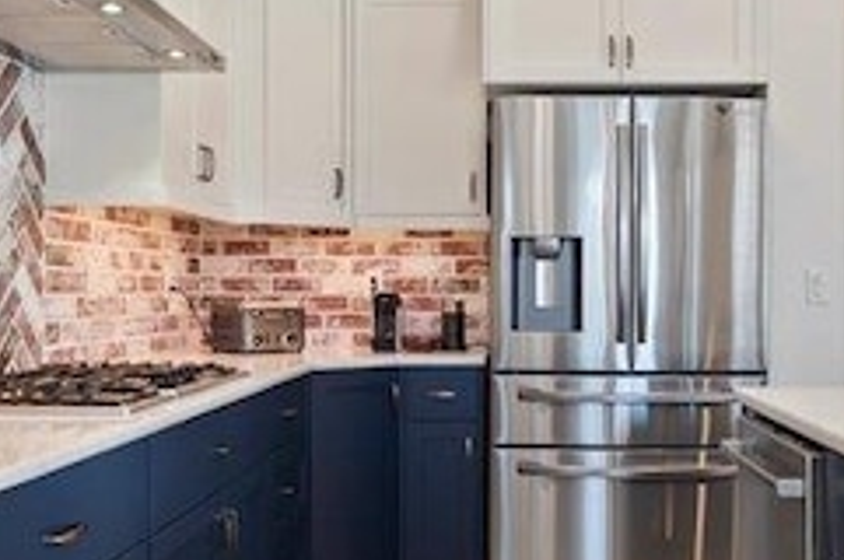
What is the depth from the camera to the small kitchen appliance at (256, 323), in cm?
428.1
